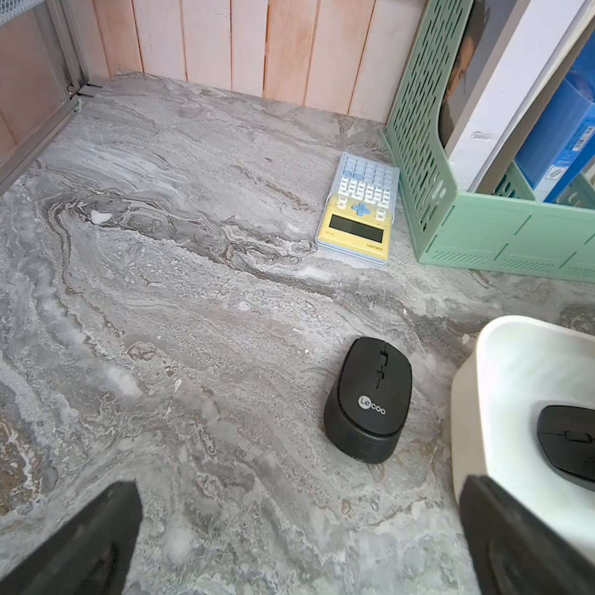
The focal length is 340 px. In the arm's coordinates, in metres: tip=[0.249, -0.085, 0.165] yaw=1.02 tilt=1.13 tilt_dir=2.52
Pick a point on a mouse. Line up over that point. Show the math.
Mouse: pixel (368, 402)
Where the gripper would land: (264, 539)
Offset right in the image ≈ 0.067 m
Offset up in the image ≈ 0.074 m
Image right, in the arm's axes = (cos(yaw), sin(yaw)) = (cos(1.02), sin(1.02)) = (0.523, 0.852)
Image up, in the arm's axes = (-sin(yaw), cos(yaw)) = (-0.852, 0.523)
Move = offset right × image right + offset up × image up = 0.067 × (0.523, 0.852) + 0.074 × (-0.852, 0.523) = (-0.028, 0.096) m
Goal = tip + move = (0.249, -0.085) + (-0.028, 0.096) = (0.221, 0.011) m
Length of the move = √((-0.028)² + 0.096²) = 0.100 m
Lined up before moving (within 0.02 m)? 0.100 ≥ 0.02, so no
